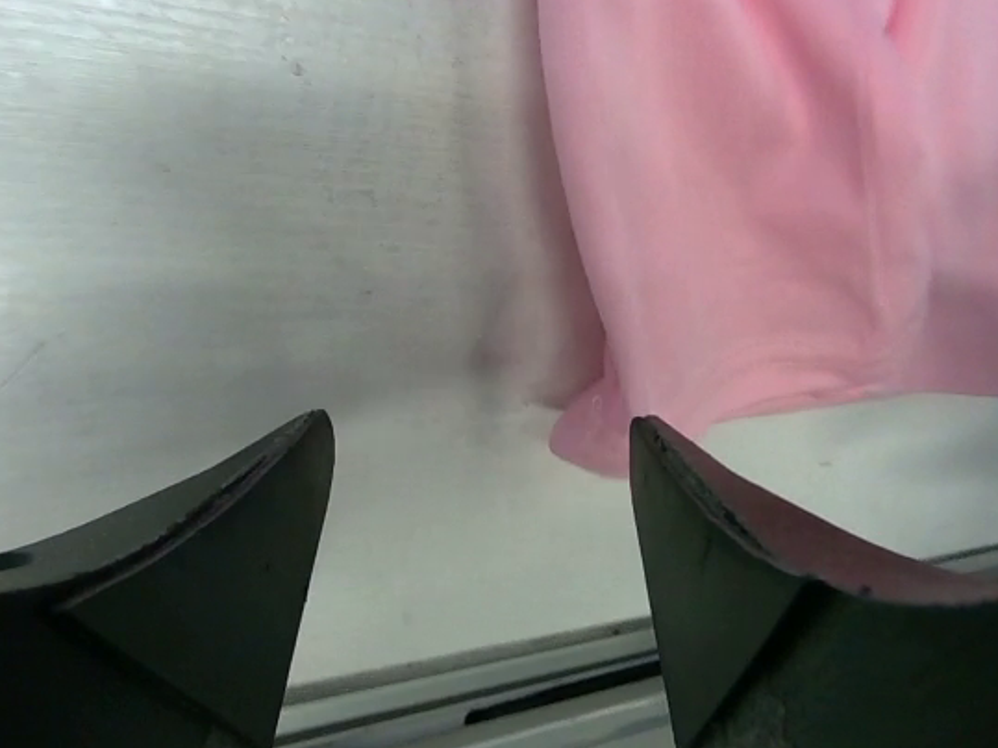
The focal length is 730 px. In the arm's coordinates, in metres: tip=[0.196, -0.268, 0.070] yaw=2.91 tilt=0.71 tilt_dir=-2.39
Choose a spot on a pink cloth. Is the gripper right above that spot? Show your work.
Pink cloth: at (826, 99)
Going straight down, the gripper lands at: (409, 354)
Error right in the picture ≈ 0.130 m
Error up in the picture ≈ 0.066 m
Picture right, in the arm's axes = (cos(yaw), sin(yaw)) = (cos(2.91), sin(2.91)) = (-0.973, 0.230)
Picture up, in the arm's axes = (-sin(yaw), cos(yaw)) = (-0.230, -0.973)
Move = error right · picture right + error up · picture up = 0.130 · (-0.973, 0.230) + 0.066 · (-0.230, -0.973) = (-0.142, -0.034) m
New position = tip + move = (0.196, -0.268) + (-0.142, -0.034) = (0.054, -0.302) m
Distance to move = √((-0.142)² + (-0.034)²) = 0.146 m
Lined up (within 0.02 m)? 0.146 ≥ 0.02, so no
